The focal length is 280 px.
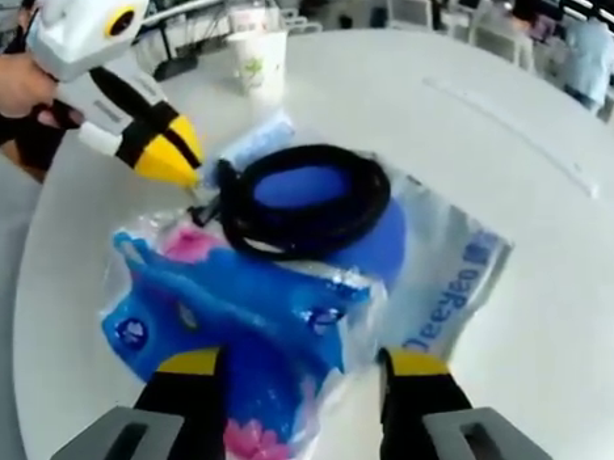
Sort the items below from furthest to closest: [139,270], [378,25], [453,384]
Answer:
[378,25] → [139,270] → [453,384]

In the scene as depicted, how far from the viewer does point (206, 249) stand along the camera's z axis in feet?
0.49

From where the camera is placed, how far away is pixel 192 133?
19.7 centimetres

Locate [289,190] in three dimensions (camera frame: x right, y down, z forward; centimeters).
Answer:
(-1.2, -2.7, 18.7)

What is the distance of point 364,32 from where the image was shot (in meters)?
0.66

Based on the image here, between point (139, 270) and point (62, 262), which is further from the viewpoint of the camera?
point (62, 262)

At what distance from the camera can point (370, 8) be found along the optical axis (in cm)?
257.9

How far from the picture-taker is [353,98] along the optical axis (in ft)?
1.00

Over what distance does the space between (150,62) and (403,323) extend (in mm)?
1951

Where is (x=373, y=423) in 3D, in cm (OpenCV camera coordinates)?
(3.0, 8.7, 10.0)

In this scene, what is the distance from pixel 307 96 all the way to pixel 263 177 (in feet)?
0.58

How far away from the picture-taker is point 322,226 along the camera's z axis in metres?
0.15

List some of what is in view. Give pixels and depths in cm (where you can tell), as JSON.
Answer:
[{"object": "black cable coil", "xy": [299, 198]}, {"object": "blue tissue pack", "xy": [247, 303], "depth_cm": 11.9}]

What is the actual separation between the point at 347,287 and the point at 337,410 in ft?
0.19

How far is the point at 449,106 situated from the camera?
29.8cm

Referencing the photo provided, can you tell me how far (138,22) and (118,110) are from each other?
0.07 metres

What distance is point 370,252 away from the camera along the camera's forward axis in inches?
5.65

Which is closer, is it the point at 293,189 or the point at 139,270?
the point at 139,270
